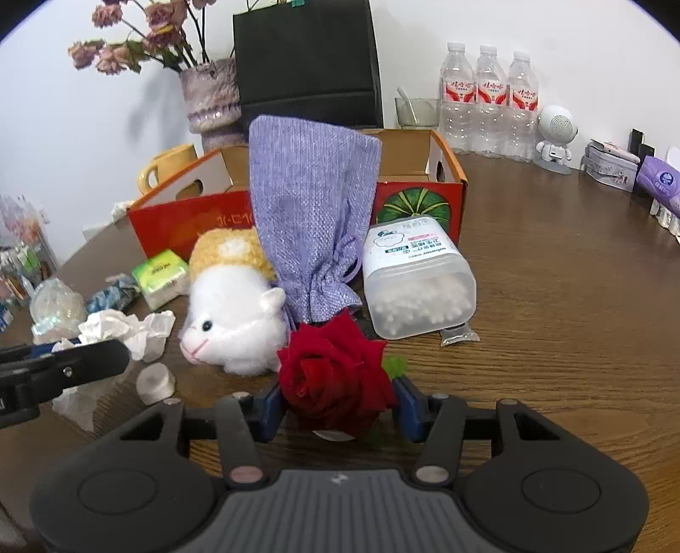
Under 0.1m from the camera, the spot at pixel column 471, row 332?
no
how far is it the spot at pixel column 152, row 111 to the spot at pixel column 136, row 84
approximately 0.110m
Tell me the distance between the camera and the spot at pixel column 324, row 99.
approximately 0.462m
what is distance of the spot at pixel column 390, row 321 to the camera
approximately 0.191m
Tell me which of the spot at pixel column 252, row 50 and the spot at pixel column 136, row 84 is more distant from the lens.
the spot at pixel column 136, row 84
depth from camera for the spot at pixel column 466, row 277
approximately 0.173m
